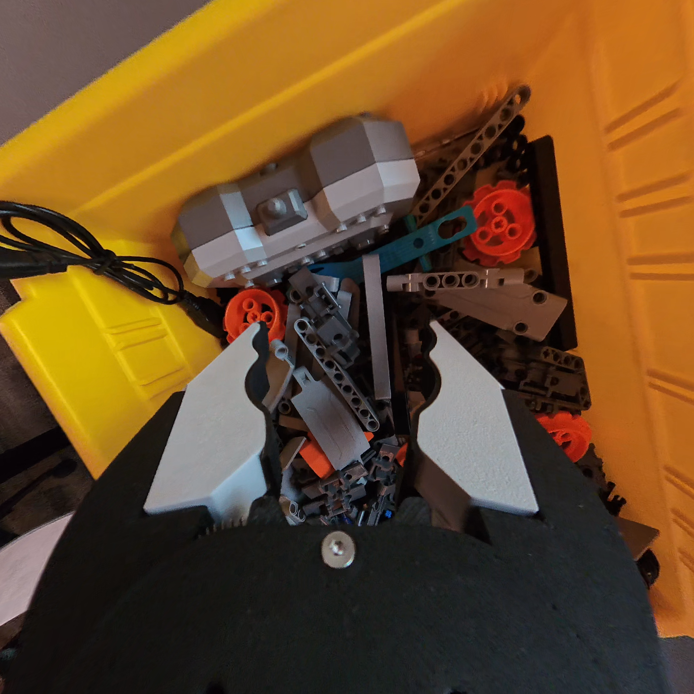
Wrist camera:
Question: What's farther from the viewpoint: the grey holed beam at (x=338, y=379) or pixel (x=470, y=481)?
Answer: The grey holed beam at (x=338, y=379).

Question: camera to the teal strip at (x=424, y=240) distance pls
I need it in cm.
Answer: 14 centimeters.

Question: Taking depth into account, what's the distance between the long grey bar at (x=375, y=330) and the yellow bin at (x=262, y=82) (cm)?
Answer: 10 centimeters.

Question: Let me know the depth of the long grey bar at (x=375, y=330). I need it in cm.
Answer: 14 centimeters.

